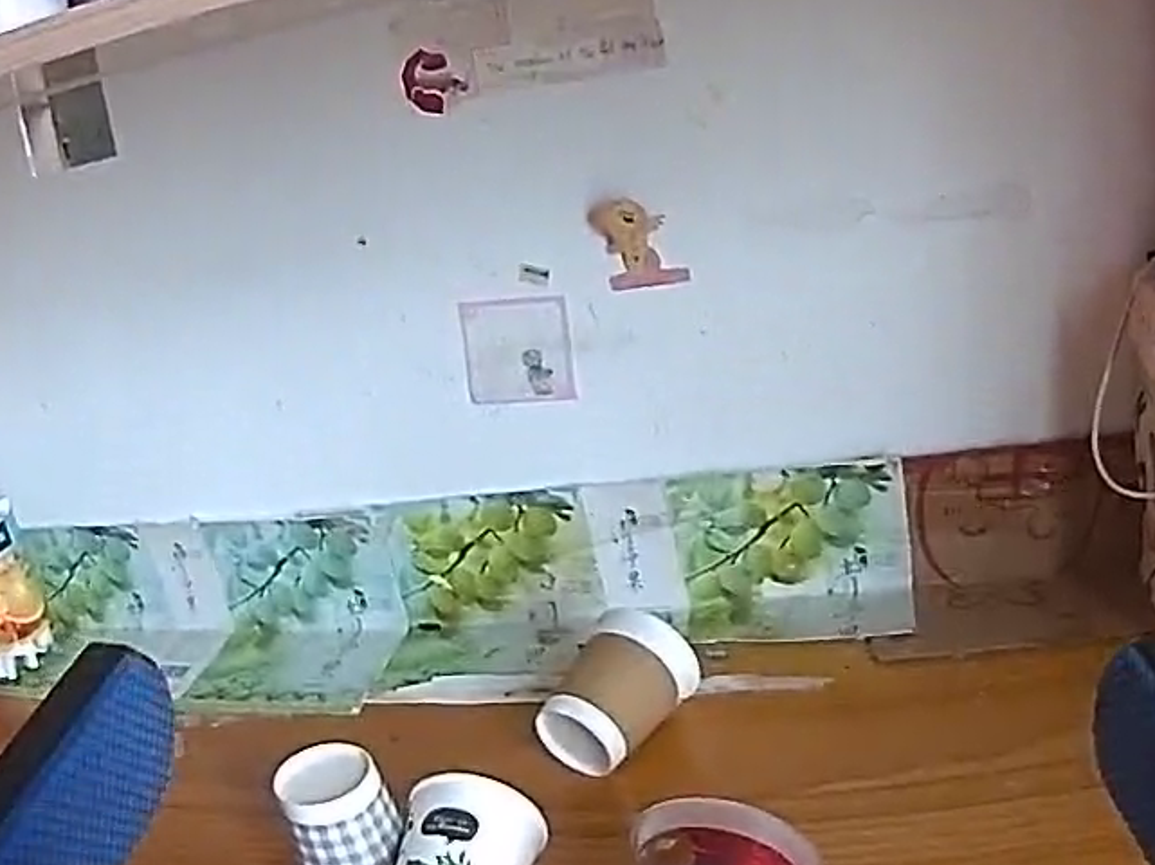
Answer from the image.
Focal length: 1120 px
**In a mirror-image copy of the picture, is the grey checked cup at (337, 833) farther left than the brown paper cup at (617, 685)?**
no

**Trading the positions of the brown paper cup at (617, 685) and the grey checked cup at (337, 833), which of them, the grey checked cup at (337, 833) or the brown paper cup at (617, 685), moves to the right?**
the grey checked cup

